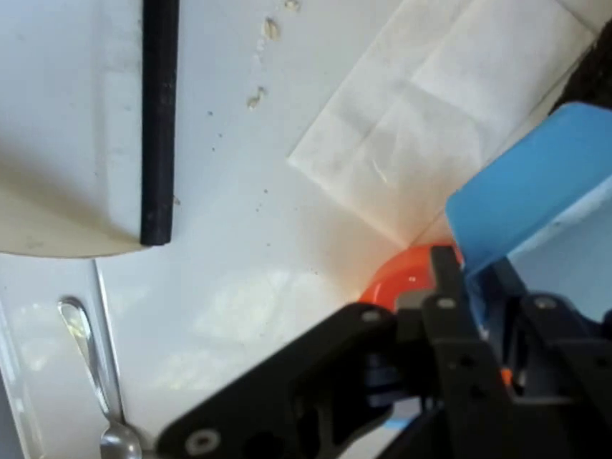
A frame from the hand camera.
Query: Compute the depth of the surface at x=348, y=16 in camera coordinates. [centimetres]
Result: 29.0
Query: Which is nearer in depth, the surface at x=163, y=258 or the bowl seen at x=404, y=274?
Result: bowl seen at x=404, y=274
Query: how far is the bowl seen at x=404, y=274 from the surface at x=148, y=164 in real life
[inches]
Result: 6.7
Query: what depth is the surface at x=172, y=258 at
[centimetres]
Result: 36.8
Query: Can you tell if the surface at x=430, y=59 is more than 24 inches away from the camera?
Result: no
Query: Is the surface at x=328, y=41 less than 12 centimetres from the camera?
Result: no
